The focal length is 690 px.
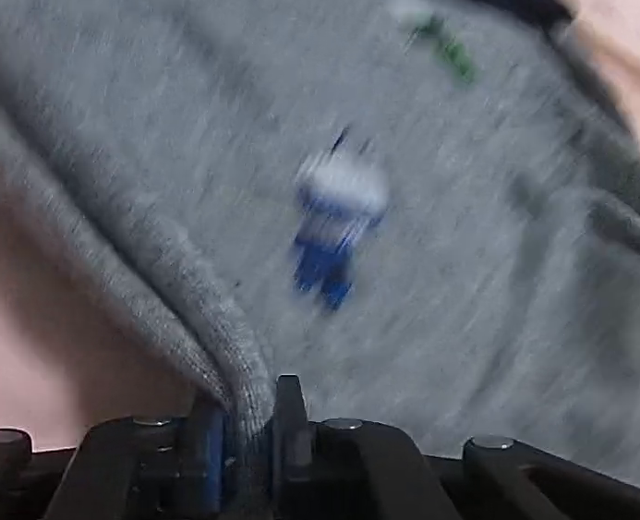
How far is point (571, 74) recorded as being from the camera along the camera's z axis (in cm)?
37.1

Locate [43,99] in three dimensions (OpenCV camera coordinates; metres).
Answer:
(-0.068, -0.040, 0.158)

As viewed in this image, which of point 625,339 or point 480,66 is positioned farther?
point 480,66

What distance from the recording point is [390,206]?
0.768ft

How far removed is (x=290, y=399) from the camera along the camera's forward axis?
0.396 ft

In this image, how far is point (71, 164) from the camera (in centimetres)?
15.1

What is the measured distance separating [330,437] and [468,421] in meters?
0.11

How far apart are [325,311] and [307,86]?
9.2 centimetres

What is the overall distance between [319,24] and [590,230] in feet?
0.48

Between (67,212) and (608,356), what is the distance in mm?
200

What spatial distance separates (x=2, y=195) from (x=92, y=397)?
0.05m

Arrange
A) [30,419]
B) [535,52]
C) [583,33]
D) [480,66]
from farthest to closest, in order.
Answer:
[583,33] > [535,52] > [480,66] > [30,419]

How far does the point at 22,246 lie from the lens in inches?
6.42

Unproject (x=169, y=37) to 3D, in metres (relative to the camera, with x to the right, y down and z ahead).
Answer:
(-0.052, -0.077, 0.227)

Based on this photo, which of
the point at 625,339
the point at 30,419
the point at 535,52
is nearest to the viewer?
the point at 30,419

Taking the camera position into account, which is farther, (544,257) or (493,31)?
(493,31)

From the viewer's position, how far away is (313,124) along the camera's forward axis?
23.8 centimetres

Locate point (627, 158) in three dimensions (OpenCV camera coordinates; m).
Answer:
(0.150, -0.048, 0.308)

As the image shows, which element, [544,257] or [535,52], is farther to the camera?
[535,52]

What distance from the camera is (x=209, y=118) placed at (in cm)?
21.6

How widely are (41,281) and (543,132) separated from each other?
246mm

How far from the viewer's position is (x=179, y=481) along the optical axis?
0.09 metres

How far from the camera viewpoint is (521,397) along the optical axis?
0.713 ft
